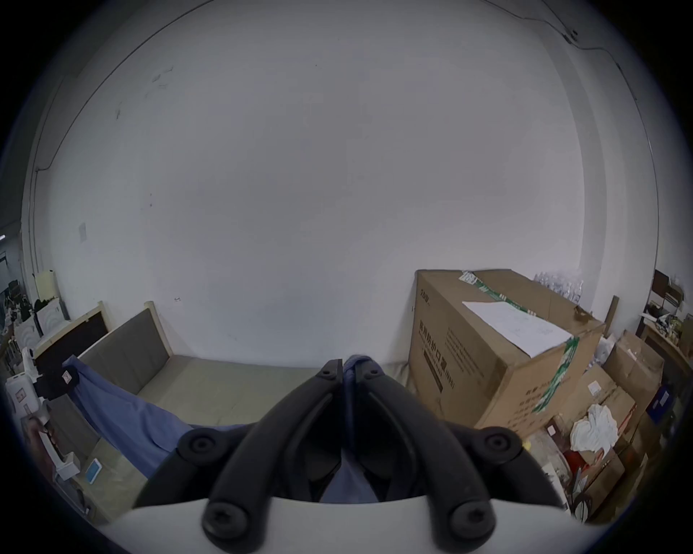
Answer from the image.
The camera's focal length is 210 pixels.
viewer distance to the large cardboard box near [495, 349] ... 337 millimeters
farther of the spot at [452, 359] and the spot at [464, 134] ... the spot at [464, 134]
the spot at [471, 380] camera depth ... 407 millimeters
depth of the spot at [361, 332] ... 954 millimeters
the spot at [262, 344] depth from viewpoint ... 977 millimeters
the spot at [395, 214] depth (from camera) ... 786 millimeters
